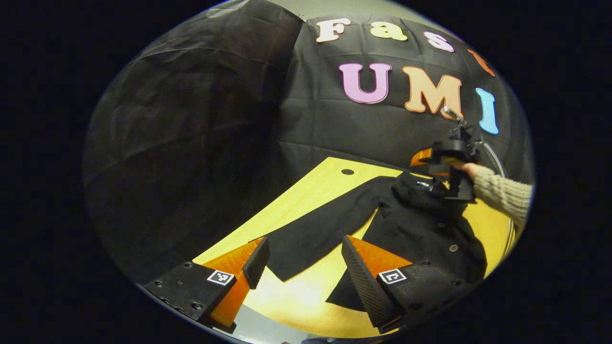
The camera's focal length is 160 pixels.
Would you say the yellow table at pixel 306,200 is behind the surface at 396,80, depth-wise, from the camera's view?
No
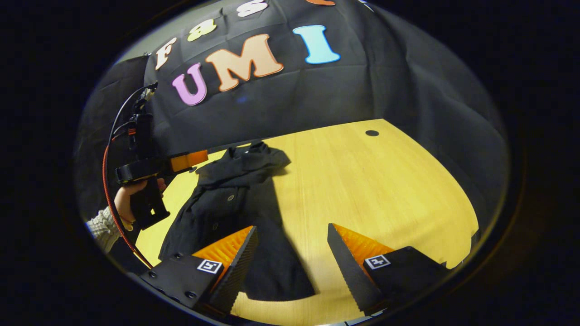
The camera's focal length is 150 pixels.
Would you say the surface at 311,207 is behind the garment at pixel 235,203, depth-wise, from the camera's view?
No
